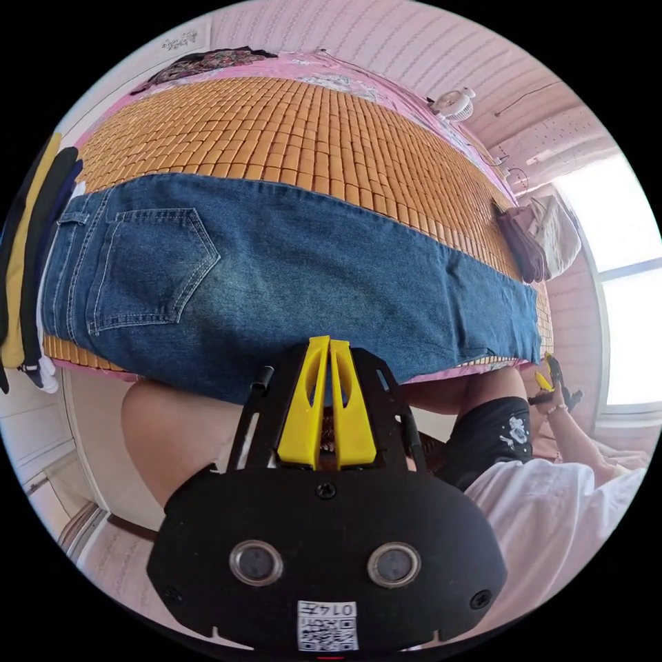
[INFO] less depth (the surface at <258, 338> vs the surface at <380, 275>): surface at <258, 338>
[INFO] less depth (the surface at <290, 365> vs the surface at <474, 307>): surface at <290, 365>
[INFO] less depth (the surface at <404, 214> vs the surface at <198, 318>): surface at <198, 318>
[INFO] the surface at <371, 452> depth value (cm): 6
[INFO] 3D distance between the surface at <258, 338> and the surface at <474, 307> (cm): 37
